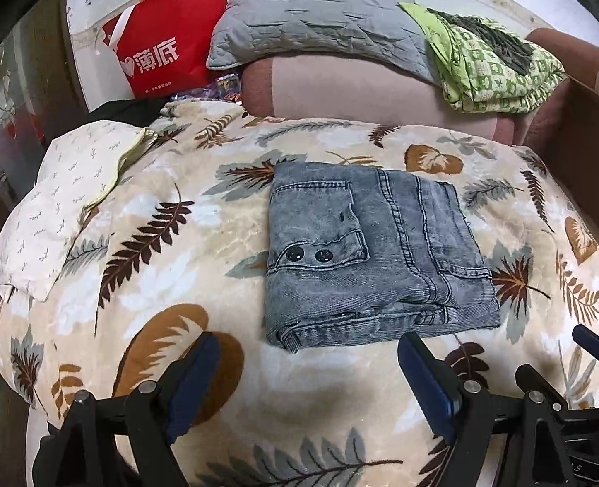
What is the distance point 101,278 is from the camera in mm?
235

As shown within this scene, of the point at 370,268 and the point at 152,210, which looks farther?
the point at 152,210

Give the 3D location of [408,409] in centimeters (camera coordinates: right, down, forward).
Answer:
(8.4, 12.6, 15.2)

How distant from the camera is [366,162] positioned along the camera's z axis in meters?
0.40

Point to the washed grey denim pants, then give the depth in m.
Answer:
(375, 251), 0.206 m

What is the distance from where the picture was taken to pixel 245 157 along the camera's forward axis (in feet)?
1.37

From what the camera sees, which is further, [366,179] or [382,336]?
[366,179]

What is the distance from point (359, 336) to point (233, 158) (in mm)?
361

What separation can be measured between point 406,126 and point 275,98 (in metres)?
0.33

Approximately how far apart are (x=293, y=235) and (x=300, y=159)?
0.22 m

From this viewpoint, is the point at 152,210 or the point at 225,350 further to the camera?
the point at 152,210

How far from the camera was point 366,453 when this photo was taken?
0.433ft

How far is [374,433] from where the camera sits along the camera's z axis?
142 millimetres

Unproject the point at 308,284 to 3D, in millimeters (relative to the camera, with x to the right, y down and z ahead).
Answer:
(7, 31, 190)

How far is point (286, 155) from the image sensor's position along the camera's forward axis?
41.5 centimetres

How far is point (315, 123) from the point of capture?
0.53 m

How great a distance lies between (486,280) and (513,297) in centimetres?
6.4

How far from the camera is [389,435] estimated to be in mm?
140
